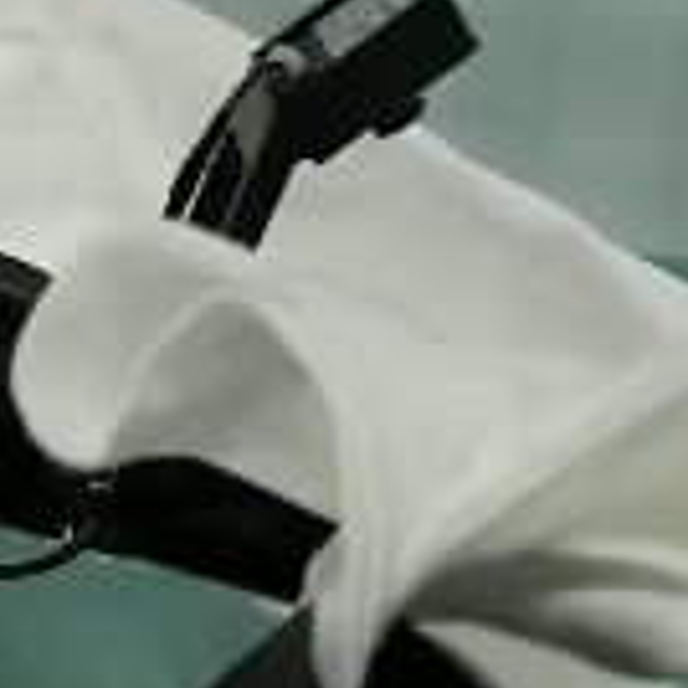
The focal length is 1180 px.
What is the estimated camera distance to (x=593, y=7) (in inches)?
16.48

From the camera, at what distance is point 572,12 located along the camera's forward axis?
422mm

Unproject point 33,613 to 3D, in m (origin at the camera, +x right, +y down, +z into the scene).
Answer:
(-0.140, 0.122, 0.523)

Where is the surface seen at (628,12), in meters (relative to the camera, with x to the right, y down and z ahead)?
(0.098, -0.114, 0.413)

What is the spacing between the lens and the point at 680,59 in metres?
0.405

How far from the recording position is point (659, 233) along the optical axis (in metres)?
0.406

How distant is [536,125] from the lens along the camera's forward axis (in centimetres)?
42.7

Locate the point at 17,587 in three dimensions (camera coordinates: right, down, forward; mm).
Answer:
(-148, 111, 528)

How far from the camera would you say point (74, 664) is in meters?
0.512

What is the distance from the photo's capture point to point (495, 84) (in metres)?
0.434

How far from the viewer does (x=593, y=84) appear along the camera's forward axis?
1.371 feet

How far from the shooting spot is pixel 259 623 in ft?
1.543
